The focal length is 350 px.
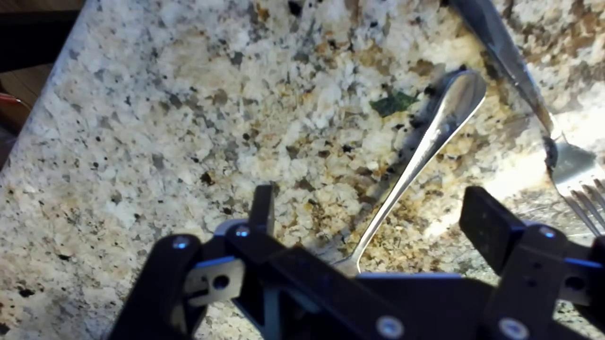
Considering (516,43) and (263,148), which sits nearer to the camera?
(516,43)

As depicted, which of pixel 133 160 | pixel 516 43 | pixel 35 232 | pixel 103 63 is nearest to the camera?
pixel 516 43

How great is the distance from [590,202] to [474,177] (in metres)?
0.068

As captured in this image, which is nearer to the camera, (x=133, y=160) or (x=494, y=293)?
(x=494, y=293)

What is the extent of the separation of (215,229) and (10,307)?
0.261 metres

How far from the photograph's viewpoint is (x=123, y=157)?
249 mm

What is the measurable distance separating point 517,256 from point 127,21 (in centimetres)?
22.8

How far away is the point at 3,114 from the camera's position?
109.3 cm

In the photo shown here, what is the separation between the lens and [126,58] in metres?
0.217

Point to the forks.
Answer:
[423, 151]

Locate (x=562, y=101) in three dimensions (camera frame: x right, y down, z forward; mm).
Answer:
(139, -38, 188)

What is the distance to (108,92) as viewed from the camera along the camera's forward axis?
0.229m

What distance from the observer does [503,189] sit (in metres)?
0.215

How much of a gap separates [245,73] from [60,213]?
20.3 cm

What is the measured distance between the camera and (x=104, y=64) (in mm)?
221

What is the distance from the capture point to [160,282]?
3.56 inches

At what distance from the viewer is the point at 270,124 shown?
8.69 inches

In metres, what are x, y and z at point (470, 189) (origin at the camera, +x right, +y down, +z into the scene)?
(0.073, 0.008, 0.154)
